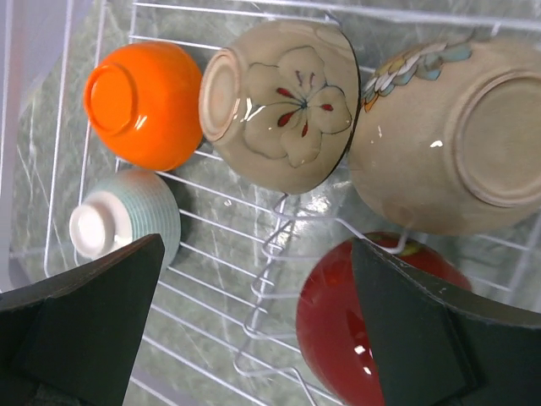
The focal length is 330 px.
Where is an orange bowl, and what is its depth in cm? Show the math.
Location: (141, 92)
Opposite edges: (142, 42), (142, 167)
Span in pixels = 167 - 42 = 125 px
Actual span ≈ 10.4 cm
Distance = focal length * actual span / span in pixels = 330 * 10.4 / 125 = 27.5 cm
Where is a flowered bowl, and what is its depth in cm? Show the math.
Location: (279, 96)
Opposite edges: (262, 185), (294, 21)
Span in pixels = sqrt((294 - 262)^2 + (185 - 21)^2) = 167 px
Actual span ≈ 9.4 cm
Distance = focal length * actual span / span in pixels = 330 * 9.4 / 167 = 18.6 cm
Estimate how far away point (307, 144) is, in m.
0.178
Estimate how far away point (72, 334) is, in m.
0.084
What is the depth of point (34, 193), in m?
0.437
